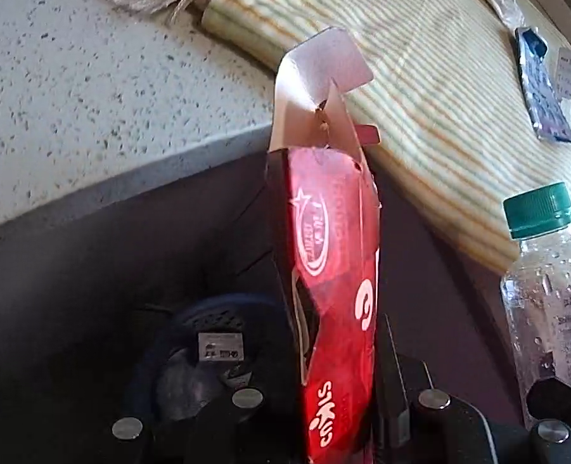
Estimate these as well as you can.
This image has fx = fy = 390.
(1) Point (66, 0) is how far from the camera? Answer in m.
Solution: Its depth is about 0.158 m.
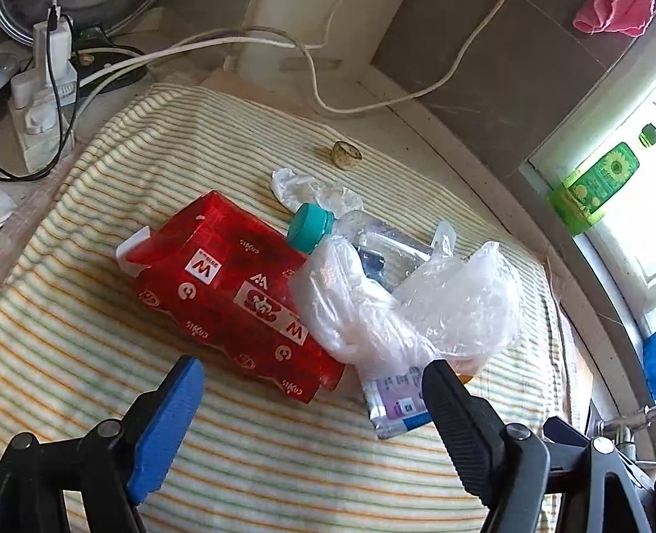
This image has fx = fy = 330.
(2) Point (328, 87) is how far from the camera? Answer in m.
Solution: Its depth is about 0.495 m.
